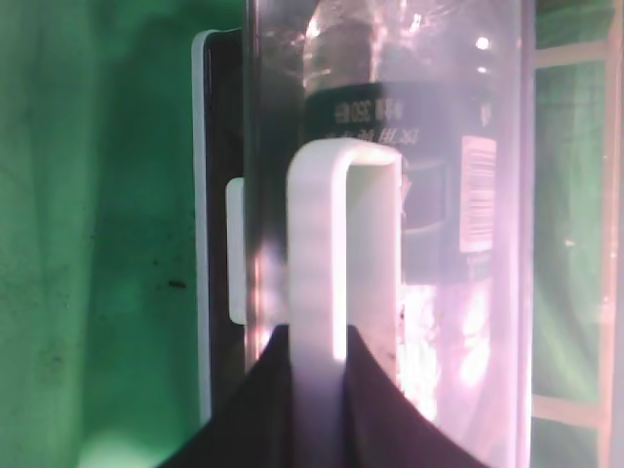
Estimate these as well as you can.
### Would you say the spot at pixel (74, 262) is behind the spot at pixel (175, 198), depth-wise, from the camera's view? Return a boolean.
False

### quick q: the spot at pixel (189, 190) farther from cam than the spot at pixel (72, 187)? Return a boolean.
True

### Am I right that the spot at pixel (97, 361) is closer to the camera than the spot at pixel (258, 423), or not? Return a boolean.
False

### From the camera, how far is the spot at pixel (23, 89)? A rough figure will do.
239 mm.

